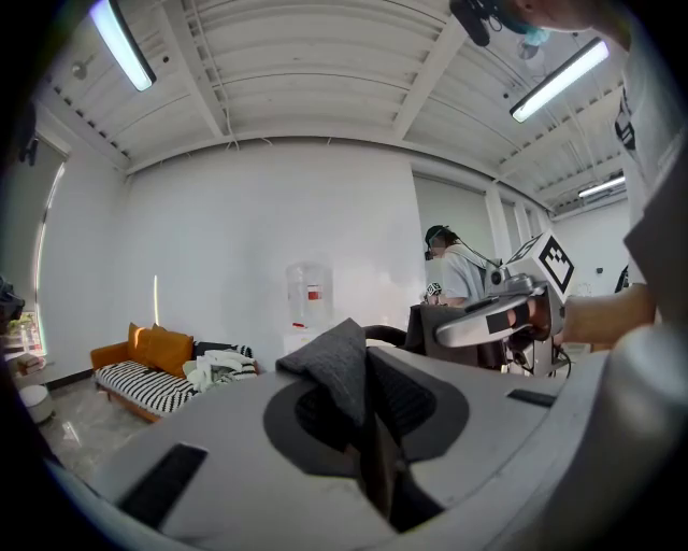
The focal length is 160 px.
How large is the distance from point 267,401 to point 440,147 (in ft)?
7.913

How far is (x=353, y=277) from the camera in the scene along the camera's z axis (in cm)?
138.0

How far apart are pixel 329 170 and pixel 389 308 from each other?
1.445m

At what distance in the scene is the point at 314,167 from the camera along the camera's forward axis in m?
1.426

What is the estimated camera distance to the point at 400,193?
62.08 inches

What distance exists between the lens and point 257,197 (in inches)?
50.92

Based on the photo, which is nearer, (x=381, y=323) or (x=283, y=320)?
(x=283, y=320)

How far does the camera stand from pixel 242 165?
129.1 centimetres

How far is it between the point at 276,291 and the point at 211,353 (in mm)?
685

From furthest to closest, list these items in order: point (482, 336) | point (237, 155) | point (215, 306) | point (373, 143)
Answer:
1. point (373, 143)
2. point (237, 155)
3. point (215, 306)
4. point (482, 336)

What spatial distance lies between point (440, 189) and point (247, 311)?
2522 mm

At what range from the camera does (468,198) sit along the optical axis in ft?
6.397

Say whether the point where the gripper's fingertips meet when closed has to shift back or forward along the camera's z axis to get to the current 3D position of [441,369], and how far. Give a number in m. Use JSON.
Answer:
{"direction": "back", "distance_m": 0.042}

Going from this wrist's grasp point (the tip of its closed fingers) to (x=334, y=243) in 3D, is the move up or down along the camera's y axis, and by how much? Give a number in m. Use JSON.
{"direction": "up", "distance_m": 0.282}

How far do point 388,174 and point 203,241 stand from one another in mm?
1944

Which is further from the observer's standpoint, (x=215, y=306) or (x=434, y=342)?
(x=215, y=306)

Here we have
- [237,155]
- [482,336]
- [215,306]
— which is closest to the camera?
[482,336]

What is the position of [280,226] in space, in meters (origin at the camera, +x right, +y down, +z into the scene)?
(-0.626, -0.378, 1.307)

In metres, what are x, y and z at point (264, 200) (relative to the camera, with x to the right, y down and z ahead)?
(-0.795, -0.632, 1.303)

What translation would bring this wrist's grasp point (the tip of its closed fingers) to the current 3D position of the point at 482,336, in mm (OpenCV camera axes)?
(119, 11, 17)

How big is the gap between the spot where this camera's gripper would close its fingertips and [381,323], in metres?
1.359

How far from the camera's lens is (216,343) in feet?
3.519

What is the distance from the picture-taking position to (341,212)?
1425 mm

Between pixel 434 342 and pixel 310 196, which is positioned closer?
pixel 434 342

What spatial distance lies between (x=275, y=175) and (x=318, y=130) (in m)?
0.617

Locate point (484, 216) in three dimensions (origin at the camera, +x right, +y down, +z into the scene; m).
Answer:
(1.990, -0.806, 1.988)

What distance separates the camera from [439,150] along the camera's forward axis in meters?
1.535
